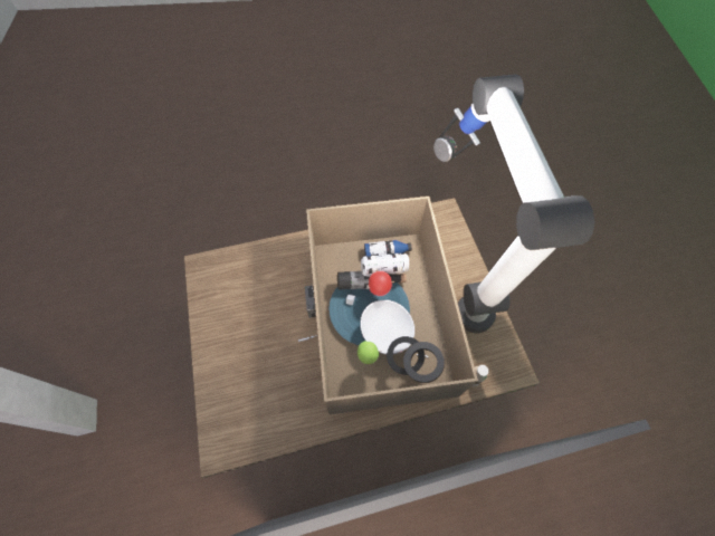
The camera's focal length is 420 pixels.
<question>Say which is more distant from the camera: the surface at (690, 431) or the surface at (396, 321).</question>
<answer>The surface at (690, 431) is farther.</answer>
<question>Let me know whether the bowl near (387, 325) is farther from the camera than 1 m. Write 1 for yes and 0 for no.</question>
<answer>1</answer>
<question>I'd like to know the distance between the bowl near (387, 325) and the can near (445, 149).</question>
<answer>Just about 0.64 m.</answer>
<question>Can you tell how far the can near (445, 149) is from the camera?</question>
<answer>The depth is 1.43 m.</answer>
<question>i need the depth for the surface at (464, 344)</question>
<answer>Around 1.14 m.</answer>
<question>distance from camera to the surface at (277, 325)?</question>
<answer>1.38 m, roughly.</answer>
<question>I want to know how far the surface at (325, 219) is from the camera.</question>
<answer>Maybe 1.38 m.</answer>
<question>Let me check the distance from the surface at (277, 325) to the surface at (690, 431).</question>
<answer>They're about 2.16 m apart.</answer>
